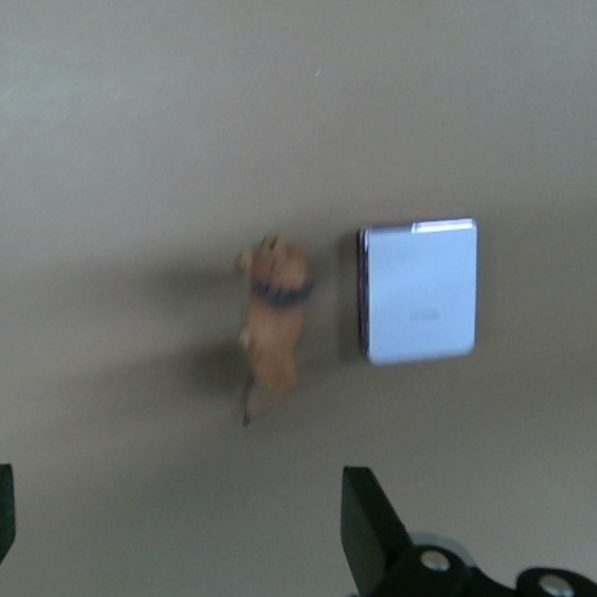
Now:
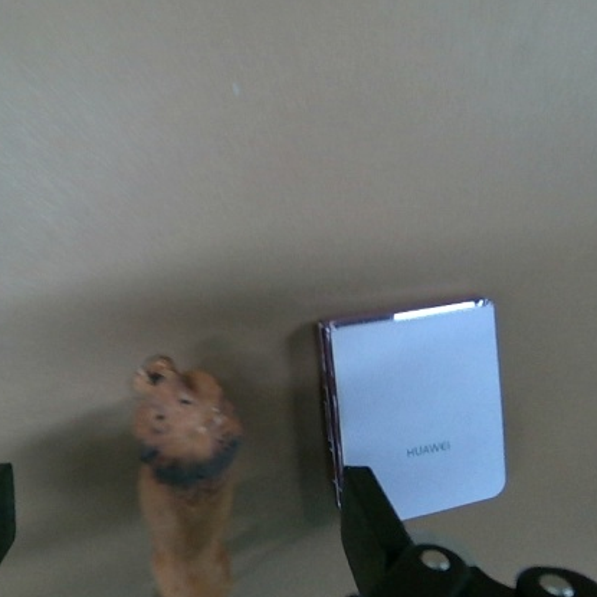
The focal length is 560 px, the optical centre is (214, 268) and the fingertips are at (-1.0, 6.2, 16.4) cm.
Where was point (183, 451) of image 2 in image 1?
[286, 286]
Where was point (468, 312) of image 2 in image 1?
[458, 231]
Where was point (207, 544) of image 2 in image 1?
[288, 346]
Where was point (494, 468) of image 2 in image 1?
[467, 334]
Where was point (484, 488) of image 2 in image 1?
[459, 347]
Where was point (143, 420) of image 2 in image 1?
[263, 269]
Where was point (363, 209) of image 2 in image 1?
[396, 156]
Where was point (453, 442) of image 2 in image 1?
[441, 314]
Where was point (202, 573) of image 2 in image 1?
[283, 363]
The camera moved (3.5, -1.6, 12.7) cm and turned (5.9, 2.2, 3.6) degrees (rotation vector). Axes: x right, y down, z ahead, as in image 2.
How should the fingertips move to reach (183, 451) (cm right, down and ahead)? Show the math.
Match in image 1: (286, 286)
Lens distortion: small
Corrected for the turn = (286, 286) rotated by (-5.9, -2.2, -3.6) degrees = (268, 340)
Disparity in y = 340 - 451 = -111 px
Pixels from centre = 340 - 268 = 72 px
Depth = (focal length × move down - pixels from centre × move ahead) / disparity = (560 × (-1.6) - 72 × 12.7) / (-111) = (-896 - 914.4) / (-111) = -1810.4 / (-111) = 16.3 cm
Right of the camera = (x - centre x) × depth / focal length = (183 - 214) × 16.3 / 560 = -0.9 cm
Down from the camera = (y - centre y) × depth / focal length = (451 - 268) × 16.3 / 560 = 5.3 cm
From the fingertips = (right, down, depth) - fingertips = (-0.9, 5.3, 16.3) - (-1.0, 6.2, 16.4) = (0.1, -0.9, -0.1) cm
Between the fingers? yes
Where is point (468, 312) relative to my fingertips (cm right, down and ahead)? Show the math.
Match in image 1: (458, 231)
Lens distortion: small, but the parallax is too slight for a reliable depth
Depth ≈ 22.7 cm
Right of the camera = (x - centre x) × depth / focal length = (468 - 214) × 22.7 / 560 = 10.3 cm
Down from the camera = (y - centre y) × depth / focal length = (312 - 268) × 22.7 / 560 = 1.8 cm
From the fingertips = (right, down, depth) - fingertips = (10.3, 1.8, 22.7) - (-1.0, 6.2, 16.4) = (11.3, -4.4, 6.3) cm
Between the fingers? no
